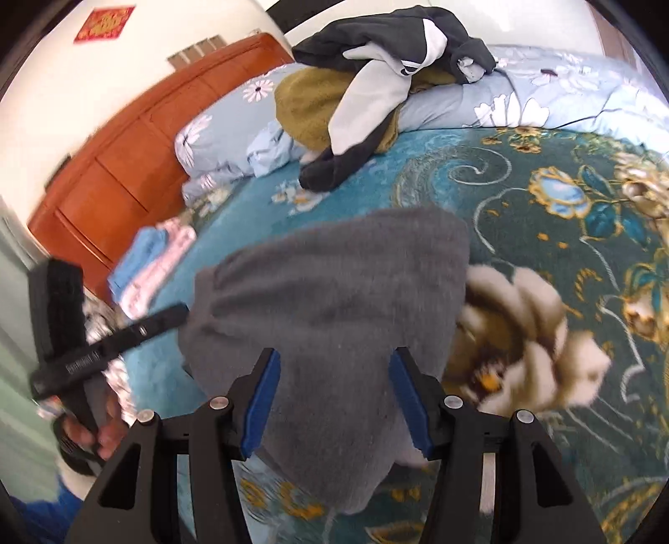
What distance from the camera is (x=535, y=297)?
0.14 metres

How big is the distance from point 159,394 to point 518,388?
43.2 cm

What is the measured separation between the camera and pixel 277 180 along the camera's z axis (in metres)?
0.55

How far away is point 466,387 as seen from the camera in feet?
0.45

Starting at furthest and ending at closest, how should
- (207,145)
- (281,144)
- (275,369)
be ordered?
1. (207,145)
2. (281,144)
3. (275,369)

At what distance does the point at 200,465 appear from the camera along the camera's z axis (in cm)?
4.7

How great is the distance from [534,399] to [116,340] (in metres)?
0.28

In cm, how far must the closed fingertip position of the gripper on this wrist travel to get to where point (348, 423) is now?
3.6

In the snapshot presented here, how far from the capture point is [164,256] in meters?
0.56

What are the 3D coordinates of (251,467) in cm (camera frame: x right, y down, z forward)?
(-7.0, 15.3, 17.2)

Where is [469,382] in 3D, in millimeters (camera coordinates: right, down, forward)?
(85, 59, 138)

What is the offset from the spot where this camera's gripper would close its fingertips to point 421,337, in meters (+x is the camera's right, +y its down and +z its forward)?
(0.048, -0.009, 0.008)

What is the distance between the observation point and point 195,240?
1.998 feet

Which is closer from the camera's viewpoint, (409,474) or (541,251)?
(409,474)

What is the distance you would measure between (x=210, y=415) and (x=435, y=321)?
4.89 inches

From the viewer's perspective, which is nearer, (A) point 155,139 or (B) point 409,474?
(B) point 409,474

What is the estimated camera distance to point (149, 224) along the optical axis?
34.41 inches

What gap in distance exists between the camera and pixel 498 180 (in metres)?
0.22

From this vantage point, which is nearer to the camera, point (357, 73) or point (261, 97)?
point (357, 73)

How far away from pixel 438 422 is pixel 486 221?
20.0cm

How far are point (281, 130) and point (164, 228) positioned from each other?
413 mm

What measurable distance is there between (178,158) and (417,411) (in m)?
1.22

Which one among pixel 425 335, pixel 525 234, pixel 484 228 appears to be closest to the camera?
pixel 425 335

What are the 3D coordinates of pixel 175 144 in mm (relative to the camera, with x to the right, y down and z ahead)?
(-680, -615, 819)

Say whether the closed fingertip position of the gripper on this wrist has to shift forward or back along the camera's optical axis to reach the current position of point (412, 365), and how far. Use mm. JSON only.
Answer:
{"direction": "back", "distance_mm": 28}

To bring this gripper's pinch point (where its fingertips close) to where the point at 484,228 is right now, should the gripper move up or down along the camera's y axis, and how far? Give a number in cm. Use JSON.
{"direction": "up", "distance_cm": 9.0}

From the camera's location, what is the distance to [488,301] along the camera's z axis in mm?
162
